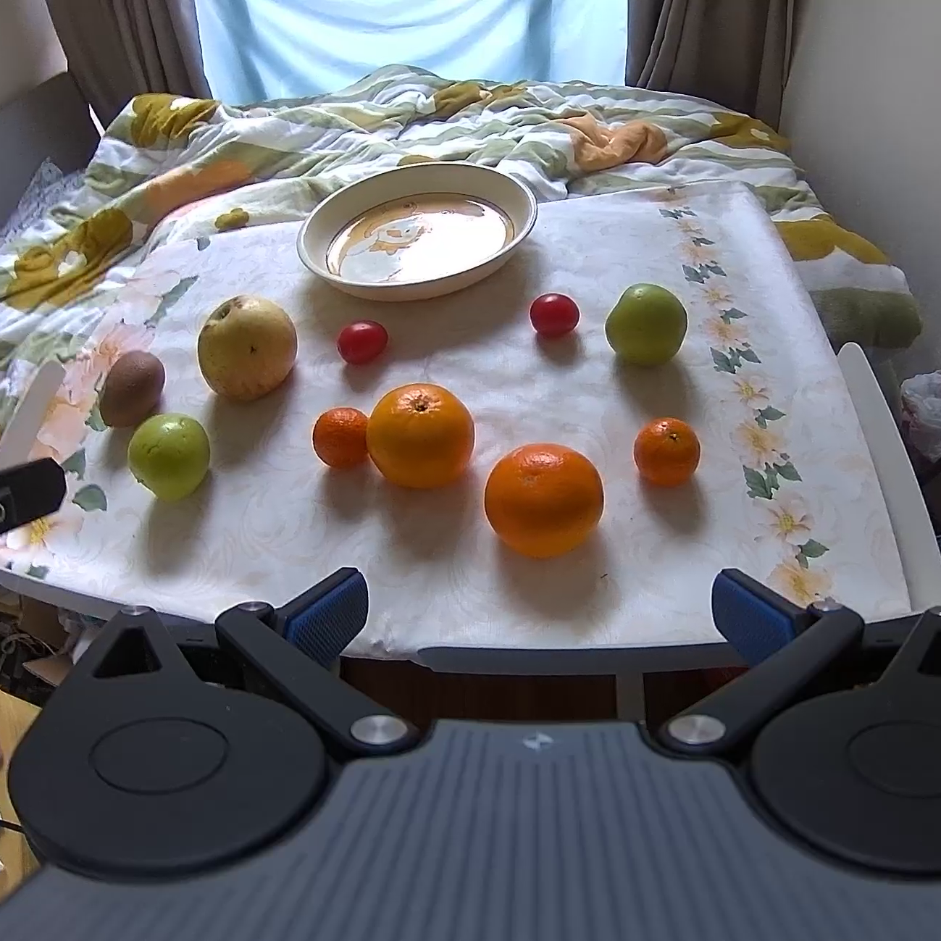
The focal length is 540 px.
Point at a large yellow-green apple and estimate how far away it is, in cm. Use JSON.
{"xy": [248, 341], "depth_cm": 29.4}
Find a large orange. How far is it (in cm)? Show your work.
Position in the image: (542, 495)
Endpoints: (484, 501), (603, 501)
Size in the image = 603 - 484 = 119 px
Actual size: about 5.6 cm
Depth = focal length * actual size / size in the image = 540 * 5.6 / 119 = 25.4 cm
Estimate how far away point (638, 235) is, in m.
0.433
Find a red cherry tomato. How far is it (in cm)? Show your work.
Position in the image: (361, 341)
Endpoints: (339, 353), (386, 329)
Size in the image = sqrt((386 - 339)^2 + (353 - 329)^2) = 53 px
Actual size: about 3.4 cm
Depth = focal length * actual size / size in the image = 540 * 3.4 / 53 = 34.6 cm
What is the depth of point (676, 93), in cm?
120.4
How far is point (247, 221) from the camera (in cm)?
74.0
